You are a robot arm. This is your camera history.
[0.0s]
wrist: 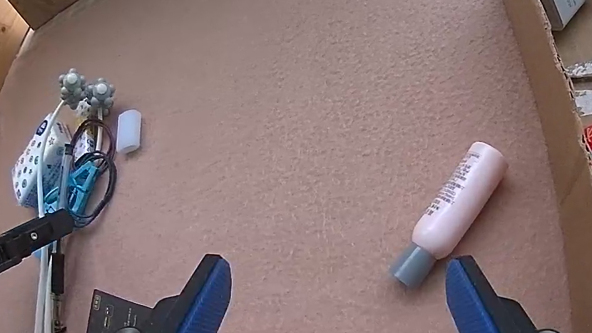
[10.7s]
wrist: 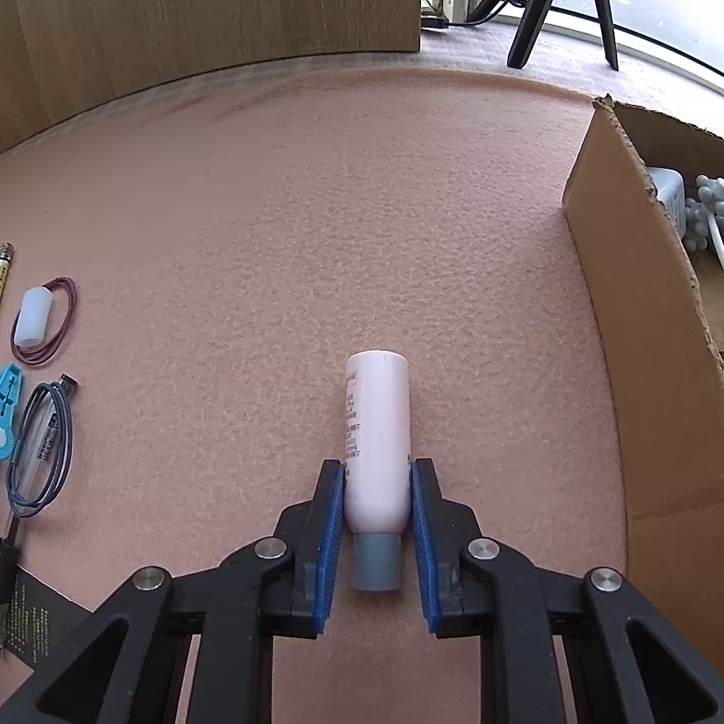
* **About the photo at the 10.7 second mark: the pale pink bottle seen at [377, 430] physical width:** 0.018 metres.
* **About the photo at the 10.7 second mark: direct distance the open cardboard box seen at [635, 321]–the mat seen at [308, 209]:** 0.146 metres.
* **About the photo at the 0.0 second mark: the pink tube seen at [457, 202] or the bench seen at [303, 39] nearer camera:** The pink tube.
